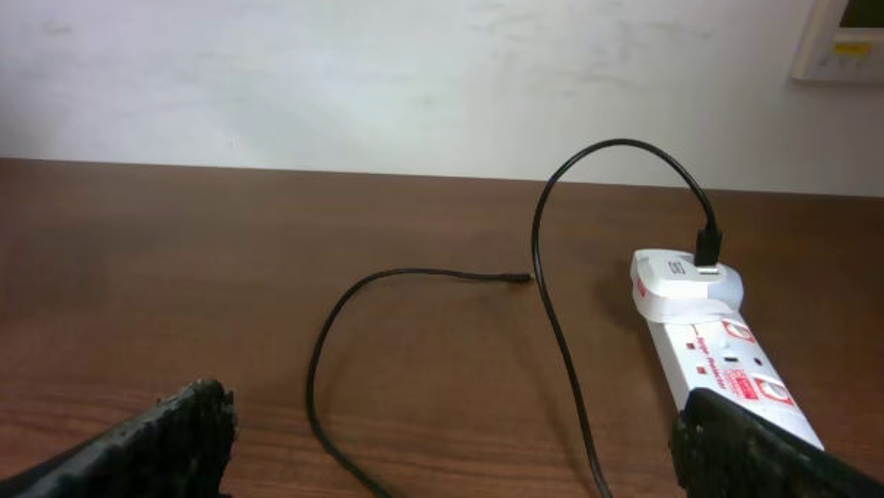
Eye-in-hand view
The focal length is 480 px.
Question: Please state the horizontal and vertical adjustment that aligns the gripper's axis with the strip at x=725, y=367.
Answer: right: 169 mm, then down: 130 mm

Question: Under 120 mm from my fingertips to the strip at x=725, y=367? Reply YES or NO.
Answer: NO

